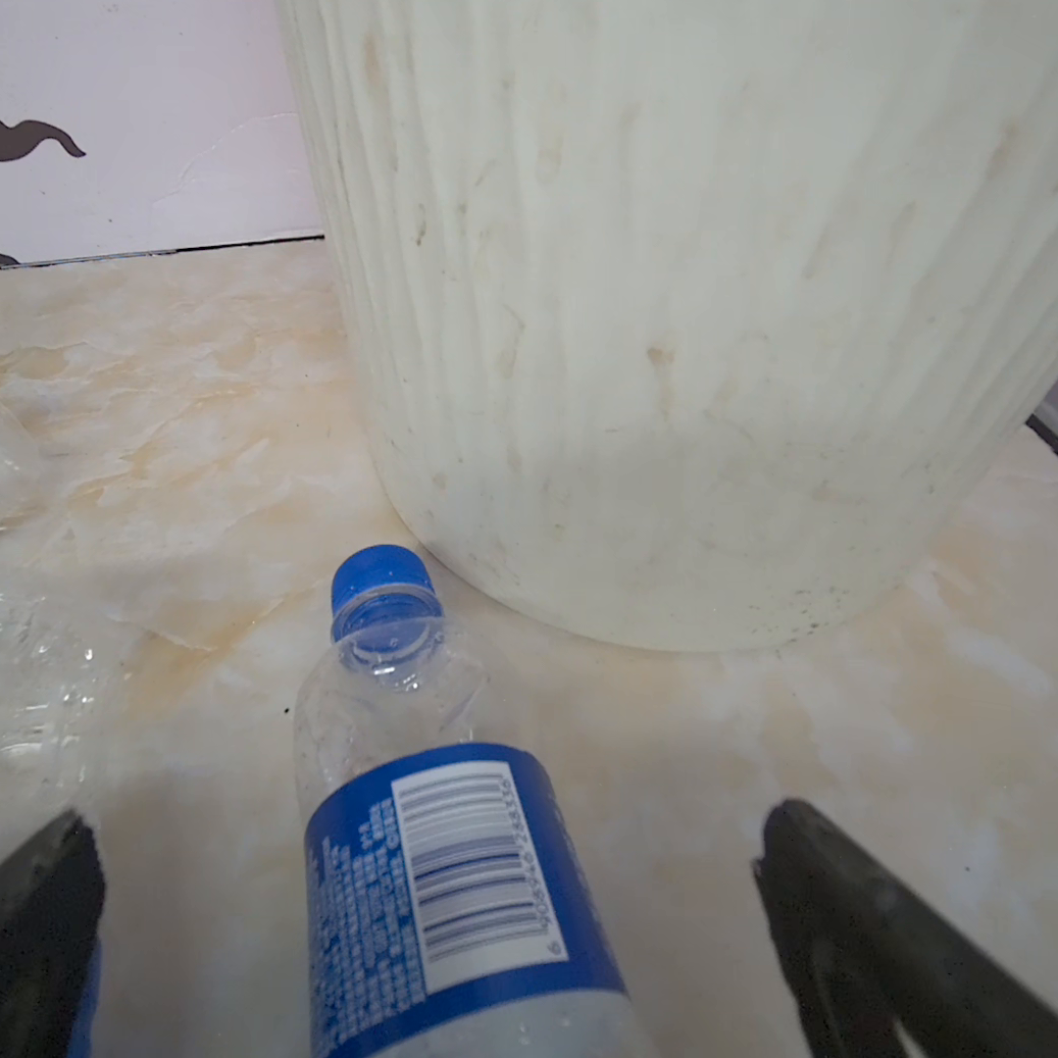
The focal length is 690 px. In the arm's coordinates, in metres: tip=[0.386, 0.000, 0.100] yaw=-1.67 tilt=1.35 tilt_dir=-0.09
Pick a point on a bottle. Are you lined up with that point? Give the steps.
Bottle: pixel (466, 974)
Spot straight below the gripper: (447, 947)
Offset right in the picture ~ 0.003 m
Offset up in the picture ~ -0.004 m
Picture right, in the arm's axes = (cos(yaw), sin(yaw)) = (cos(-1.67), sin(-1.67)) = (-0.099, -0.995)
Picture up, in the arm's axes = (-sin(yaw), cos(yaw)) = (0.995, -0.099)
Move = offset right * picture right + offset up * picture up = 0.003 * (-0.099, -0.995) + (-0.004) * (0.995, -0.099) = (-0.004, -0.003) m
Target = tip + move = (0.386, 0.000) + (-0.004, -0.003) = (0.382, -0.003) m
Length of the move = sqrt((-0.004)**2 + (-0.003)**2) = 0.005 m
Lined up (within 0.02 m)? 0.005 < 0.02, so yes
